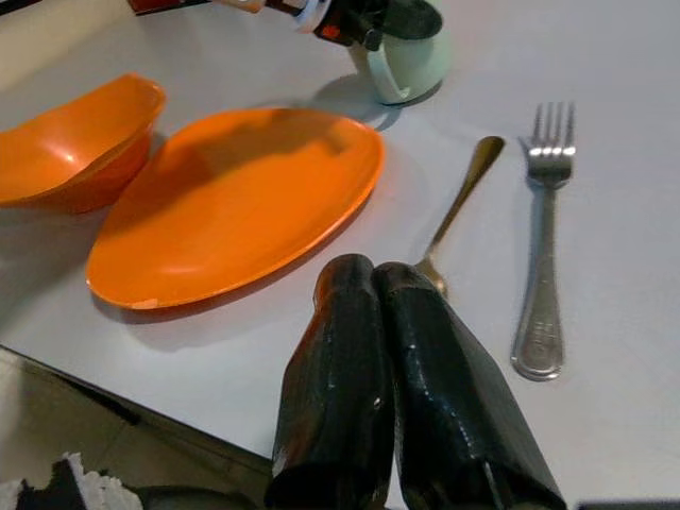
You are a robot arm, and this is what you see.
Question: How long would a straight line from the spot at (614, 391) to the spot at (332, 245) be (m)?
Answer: 0.164 m.

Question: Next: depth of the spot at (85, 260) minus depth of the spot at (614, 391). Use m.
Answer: 0.170 m.

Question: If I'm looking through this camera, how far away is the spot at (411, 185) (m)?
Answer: 0.292 m.

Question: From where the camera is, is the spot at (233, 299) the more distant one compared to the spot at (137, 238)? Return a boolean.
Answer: False

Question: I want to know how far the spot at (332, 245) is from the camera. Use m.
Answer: 0.272 m.

